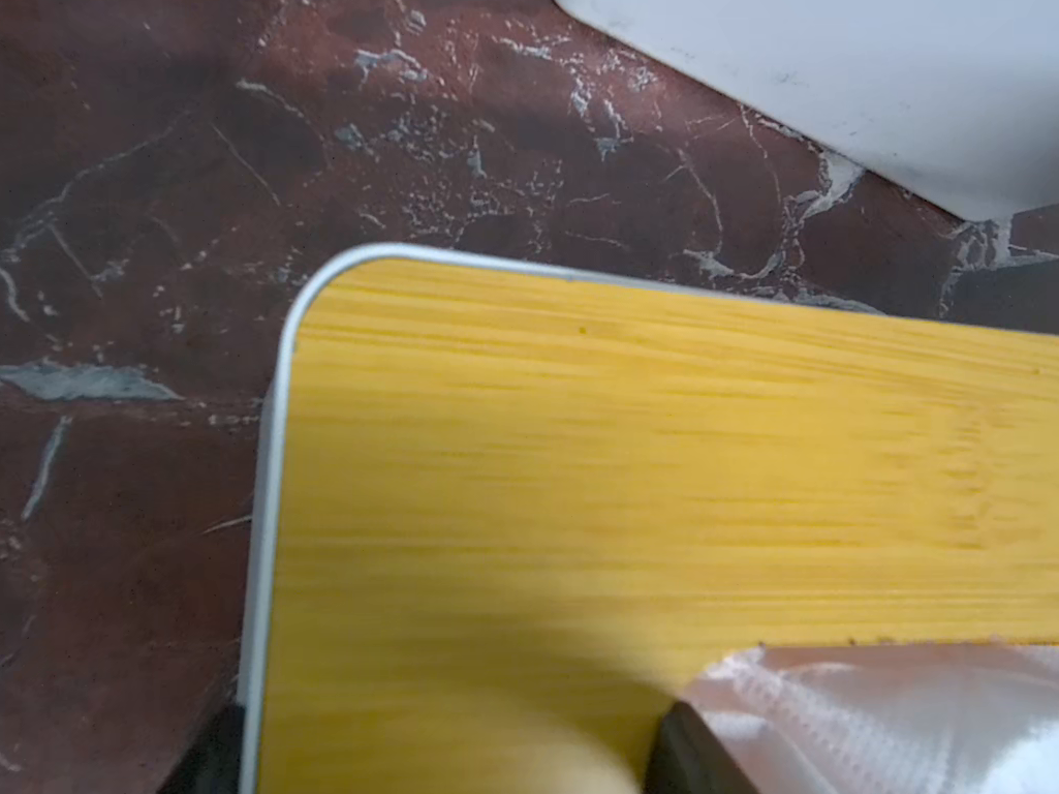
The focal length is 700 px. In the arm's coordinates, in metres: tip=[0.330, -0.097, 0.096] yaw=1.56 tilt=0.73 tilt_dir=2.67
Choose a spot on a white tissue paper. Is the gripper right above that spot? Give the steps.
White tissue paper: at (896, 746)
Where the gripper would land: (450, 731)
Offset right in the image ≈ 0.061 m
Offset up in the image ≈ -0.004 m
Image right, in the arm's axes = (cos(yaw), sin(yaw)) = (cos(1.56), sin(1.56)) = (0.011, 1.000)
Image up, in the arm's axes = (-sin(yaw), cos(yaw)) = (-1.000, 0.011)
Move = offset right × image right + offset up × image up = 0.061 × (0.011, 1.000) + (-0.004) × (-1.000, 0.011) = (0.005, 0.061) m
Goal = tip + move = (0.330, -0.097) + (0.005, 0.061) = (0.335, -0.036) m
Distance to move = √(0.005² + 0.061²) = 0.061 m
Lined up (within 0.02 m)? 0.061 ≥ 0.02, so no
